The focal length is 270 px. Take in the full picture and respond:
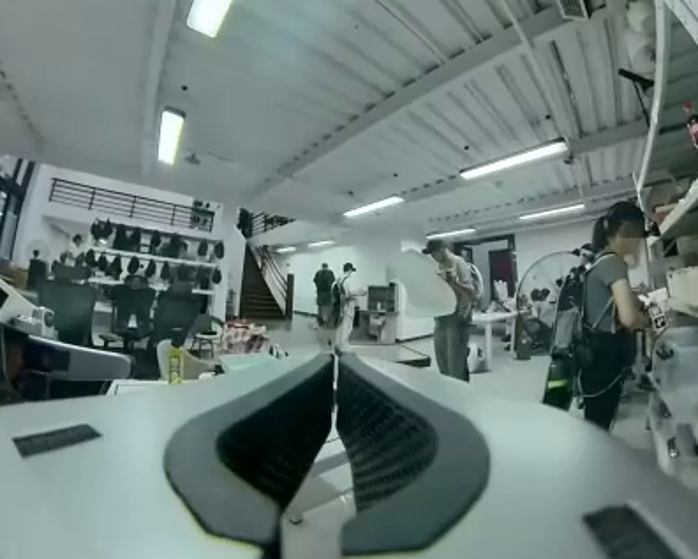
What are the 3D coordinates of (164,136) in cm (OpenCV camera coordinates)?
(-177.7, -128.4, 195.8)

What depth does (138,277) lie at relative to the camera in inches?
110.64

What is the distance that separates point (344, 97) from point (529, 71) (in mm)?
1658

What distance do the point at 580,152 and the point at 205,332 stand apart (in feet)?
17.694

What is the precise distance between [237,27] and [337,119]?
4.357ft

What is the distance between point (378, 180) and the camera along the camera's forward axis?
383.0 centimetres

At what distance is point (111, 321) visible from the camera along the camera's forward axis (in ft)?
8.534

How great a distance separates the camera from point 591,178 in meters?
3.118

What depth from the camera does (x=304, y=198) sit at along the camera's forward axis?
419.9cm

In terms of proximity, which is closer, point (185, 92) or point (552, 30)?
point (552, 30)

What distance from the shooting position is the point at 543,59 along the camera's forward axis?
4.348ft

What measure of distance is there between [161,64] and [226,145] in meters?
1.639

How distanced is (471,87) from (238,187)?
3.775 m

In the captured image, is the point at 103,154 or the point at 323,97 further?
the point at 103,154

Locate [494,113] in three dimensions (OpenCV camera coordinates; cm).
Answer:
(147.6, -158.5, 209.6)

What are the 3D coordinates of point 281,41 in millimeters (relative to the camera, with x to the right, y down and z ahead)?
(-496, -1674, 1379)

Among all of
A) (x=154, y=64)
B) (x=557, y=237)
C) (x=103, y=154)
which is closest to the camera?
(x=154, y=64)

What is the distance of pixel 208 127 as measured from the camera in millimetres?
2430

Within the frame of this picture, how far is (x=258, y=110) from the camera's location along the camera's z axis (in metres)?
2.189

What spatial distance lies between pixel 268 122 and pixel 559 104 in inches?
118.88

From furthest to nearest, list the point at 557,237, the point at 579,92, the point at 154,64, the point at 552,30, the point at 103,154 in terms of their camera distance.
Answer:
the point at 557,237
the point at 103,154
the point at 579,92
the point at 154,64
the point at 552,30

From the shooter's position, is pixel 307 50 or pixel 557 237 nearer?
pixel 307 50

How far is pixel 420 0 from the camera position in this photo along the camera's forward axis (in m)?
1.039
